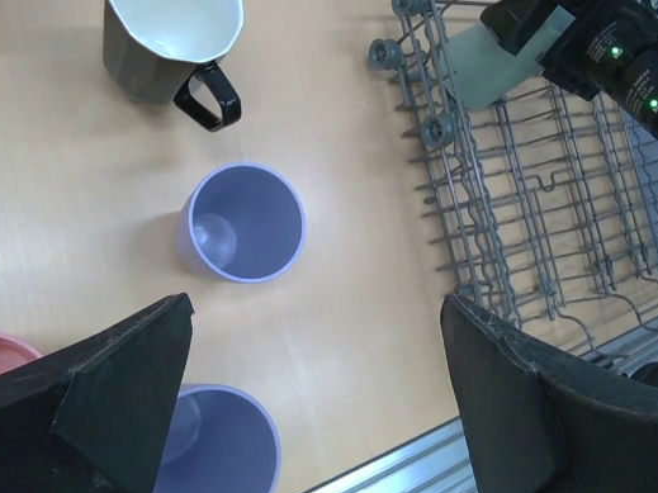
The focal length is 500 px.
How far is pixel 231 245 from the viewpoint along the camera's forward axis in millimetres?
416

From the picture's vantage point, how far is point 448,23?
0.571 metres

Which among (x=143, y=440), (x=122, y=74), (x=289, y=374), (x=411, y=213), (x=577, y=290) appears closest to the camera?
(x=143, y=440)

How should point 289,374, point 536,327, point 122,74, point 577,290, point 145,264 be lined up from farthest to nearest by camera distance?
point 577,290 → point 536,327 → point 289,374 → point 145,264 → point 122,74

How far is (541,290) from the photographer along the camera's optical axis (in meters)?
0.583

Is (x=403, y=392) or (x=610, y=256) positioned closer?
(x=403, y=392)

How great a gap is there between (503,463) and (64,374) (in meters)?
0.087

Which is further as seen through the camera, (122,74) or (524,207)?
(524,207)

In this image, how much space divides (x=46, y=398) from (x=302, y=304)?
363 mm

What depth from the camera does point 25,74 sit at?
36.0cm

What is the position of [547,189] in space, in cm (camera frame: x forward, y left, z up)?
(61.2, -27.2, 7.1)

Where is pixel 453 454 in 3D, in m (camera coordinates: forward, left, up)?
(0.498, -0.126, -0.211)

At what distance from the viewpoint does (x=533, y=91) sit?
0.623m

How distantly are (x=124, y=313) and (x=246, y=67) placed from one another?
23.5cm

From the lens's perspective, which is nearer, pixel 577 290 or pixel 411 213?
pixel 411 213

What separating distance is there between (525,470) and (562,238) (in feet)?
1.930

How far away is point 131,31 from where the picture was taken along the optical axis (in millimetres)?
285

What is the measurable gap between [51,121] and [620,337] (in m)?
0.695

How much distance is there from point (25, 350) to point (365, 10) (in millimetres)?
443

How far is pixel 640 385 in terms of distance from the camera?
81 millimetres

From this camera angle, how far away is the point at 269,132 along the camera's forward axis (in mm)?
446

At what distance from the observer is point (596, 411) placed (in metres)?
0.064

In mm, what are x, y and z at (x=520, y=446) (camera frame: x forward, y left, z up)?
(91, -36, -37)
